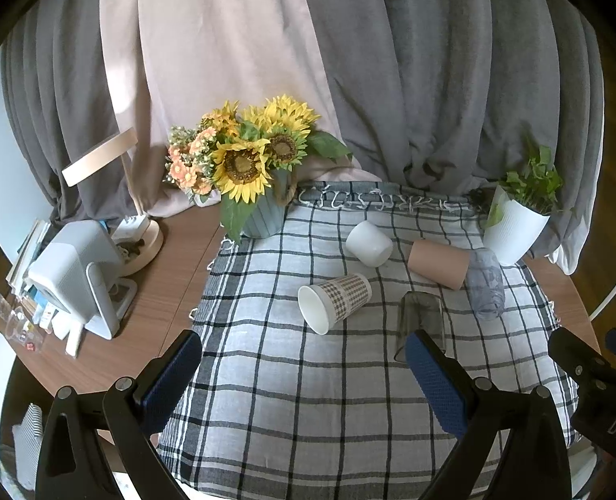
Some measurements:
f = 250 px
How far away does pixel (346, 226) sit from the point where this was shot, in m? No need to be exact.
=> Around 0.53m.
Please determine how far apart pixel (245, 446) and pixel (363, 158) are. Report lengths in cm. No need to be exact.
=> roughly 64cm
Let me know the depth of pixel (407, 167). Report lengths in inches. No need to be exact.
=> That's 21in.
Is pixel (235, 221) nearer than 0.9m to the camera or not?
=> Yep.
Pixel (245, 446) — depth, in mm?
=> Its depth is about 229mm.
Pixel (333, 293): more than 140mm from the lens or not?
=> Yep.
